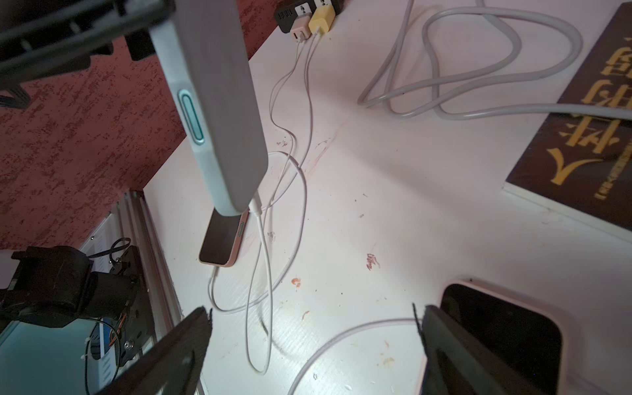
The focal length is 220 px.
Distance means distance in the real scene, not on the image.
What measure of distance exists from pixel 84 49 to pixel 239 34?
7.2 centimetres

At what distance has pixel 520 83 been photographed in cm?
23.8

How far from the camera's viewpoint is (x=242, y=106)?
12.5 cm

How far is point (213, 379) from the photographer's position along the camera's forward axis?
263mm

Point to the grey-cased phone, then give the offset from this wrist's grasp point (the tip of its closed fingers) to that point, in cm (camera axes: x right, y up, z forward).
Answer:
(211,102), offset (-4.4, 8.7, 0.1)

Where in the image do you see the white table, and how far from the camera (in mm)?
(410,205), 238 mm

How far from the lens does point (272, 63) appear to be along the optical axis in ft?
1.672

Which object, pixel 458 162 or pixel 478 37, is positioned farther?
pixel 478 37

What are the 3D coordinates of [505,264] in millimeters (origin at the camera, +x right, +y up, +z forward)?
(162, -56, 185)

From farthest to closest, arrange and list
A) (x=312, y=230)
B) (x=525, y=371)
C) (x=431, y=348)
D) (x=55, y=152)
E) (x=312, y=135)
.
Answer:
(x=55, y=152), (x=312, y=135), (x=312, y=230), (x=525, y=371), (x=431, y=348)

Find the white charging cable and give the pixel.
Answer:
(262,246)

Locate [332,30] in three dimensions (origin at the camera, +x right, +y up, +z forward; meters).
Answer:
(0.043, 0.309, 0.451)

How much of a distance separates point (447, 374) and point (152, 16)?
0.151 m

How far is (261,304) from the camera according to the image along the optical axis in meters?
0.273

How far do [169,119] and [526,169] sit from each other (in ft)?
2.295

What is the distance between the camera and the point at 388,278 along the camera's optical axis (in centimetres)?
22.0

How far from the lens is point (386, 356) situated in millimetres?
196

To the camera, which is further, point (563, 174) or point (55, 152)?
point (55, 152)

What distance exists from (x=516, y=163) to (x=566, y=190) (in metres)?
0.037

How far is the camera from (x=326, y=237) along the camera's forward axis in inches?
10.55
